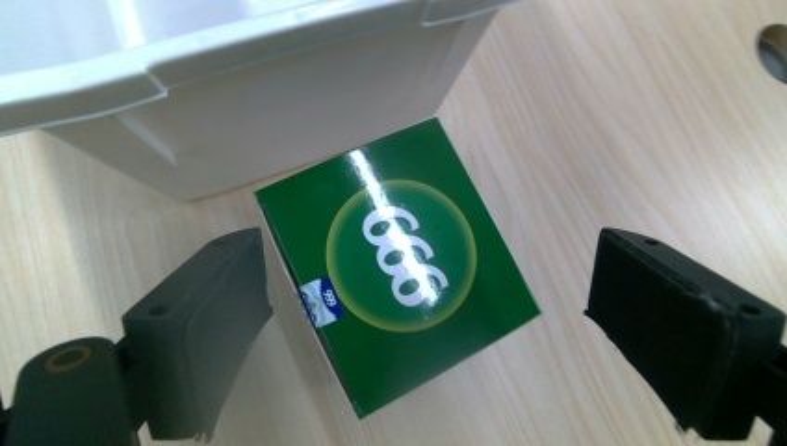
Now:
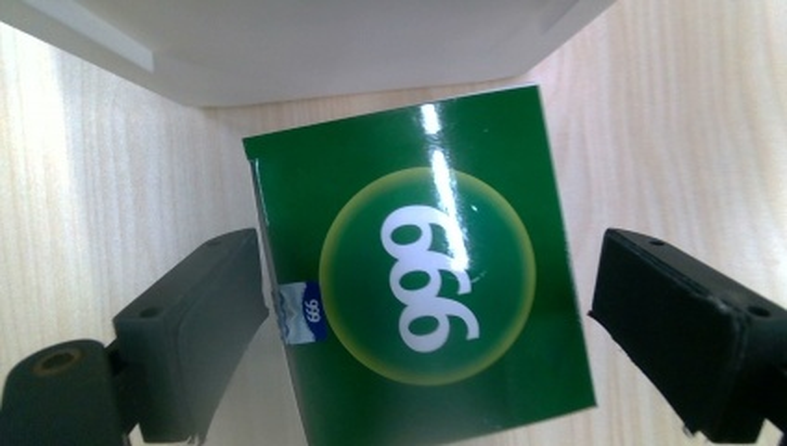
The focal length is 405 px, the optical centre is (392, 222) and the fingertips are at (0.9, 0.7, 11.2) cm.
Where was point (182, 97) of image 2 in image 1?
[182, 191]
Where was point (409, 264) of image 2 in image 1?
[388, 247]
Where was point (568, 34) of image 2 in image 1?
[450, 82]
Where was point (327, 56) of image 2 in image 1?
[293, 132]
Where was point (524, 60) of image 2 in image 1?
[425, 110]
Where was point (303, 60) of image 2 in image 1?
[276, 138]
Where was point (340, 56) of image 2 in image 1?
[301, 130]
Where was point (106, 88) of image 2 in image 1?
[105, 208]
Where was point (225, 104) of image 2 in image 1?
[210, 193]
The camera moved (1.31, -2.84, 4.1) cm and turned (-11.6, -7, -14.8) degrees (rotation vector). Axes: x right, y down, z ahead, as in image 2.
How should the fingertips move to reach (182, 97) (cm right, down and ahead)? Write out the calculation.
In image 1: (182, 191)
Lens distortion: small
With the camera's turn undone = (182, 191) rotated by (11.6, 7, 14.8) degrees = (258, 64)
Disparity in x = 258 - 182 = 76 px
Pixels from centre = 258 - 392 = -134 px
Depth = (focal length * move right - pixels from centre * move ahead) / disparity = (405 * 1.31 - (-134) * 4.1) / 76 = (530.55 - (-549.4)) / 76 = 1079.95 / 76 = 14.2 cm
Right of the camera = (x - centre x) * depth / focal length = (182 - 392) * 14.2 / 405 = -7.4 cm
Down from the camera = (y - centre y) * depth / focal length = (97 - 222) * 14.2 / 405 = -4.4 cm
Offset = (right, down, depth) - fingertips = (-7.4, -4.4, 14.2) - (0.9, 0.7, 11.2) = (-8.3, -5.1, 3.0) cm
If I closed now, would that point be between the fingertips? no
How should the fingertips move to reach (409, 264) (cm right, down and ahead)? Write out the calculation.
In image 1: (388, 247)
Lens distortion: small
With the camera's turn undone = (388, 247) rotated by (11.6, 7, 14.8) degrees = (442, 170)
Disparity in y = 170 - 264 = -94 px
Pixels from centre = 170 - 222 = -52 px
Depth = (focal length * move down - pixels from centre * move ahead) / disparity = (405 * (-2.84) - (-52) * 4.1) / (-94) = (-1150.2 - (-213.2)) / (-94) = -937 / (-94) = 10.0 cm
Right of the camera = (x - centre x) * depth / focal length = (409 - 392) * 10.0 / 405 = 0.4 cm
Down from the camera = (y - centre y) * depth / focal length = (264 - 222) * 10.0 / 405 = 1.0 cm
Offset = (right, down, depth) - fingertips = (0.4, 1.0, 10.0) - (0.9, 0.7, 11.2) = (-0.5, 0.3, -1.2) cm
If I closed now, would that point be between the fingertips? yes
